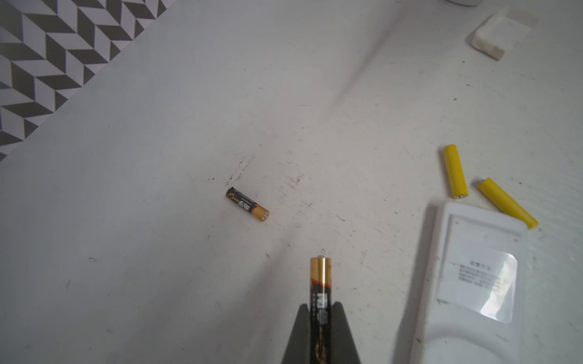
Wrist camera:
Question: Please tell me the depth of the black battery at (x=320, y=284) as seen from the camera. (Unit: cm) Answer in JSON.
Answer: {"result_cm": 9.3}

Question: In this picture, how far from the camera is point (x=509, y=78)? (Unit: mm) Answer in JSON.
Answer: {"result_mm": 196}

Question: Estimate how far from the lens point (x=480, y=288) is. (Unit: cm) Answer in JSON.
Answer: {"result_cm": 13.8}

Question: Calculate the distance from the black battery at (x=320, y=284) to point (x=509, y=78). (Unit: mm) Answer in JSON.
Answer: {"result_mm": 256}

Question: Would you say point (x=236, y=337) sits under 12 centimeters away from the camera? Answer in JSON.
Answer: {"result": false}

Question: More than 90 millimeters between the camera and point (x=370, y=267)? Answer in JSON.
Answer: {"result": true}

